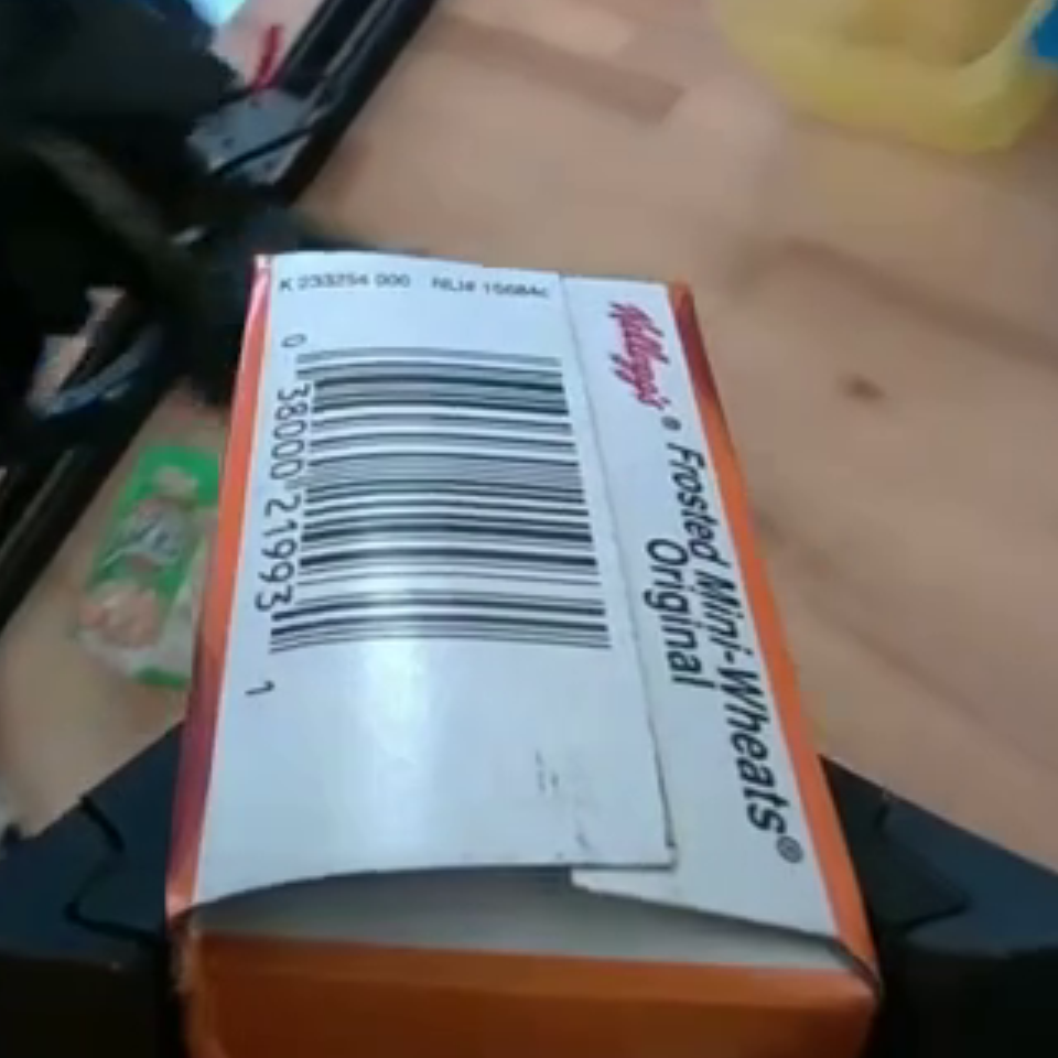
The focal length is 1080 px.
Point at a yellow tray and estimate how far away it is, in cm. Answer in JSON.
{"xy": [894, 64], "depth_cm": 39.0}
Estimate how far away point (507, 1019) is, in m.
0.06
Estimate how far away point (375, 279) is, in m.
0.10
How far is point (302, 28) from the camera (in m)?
0.69
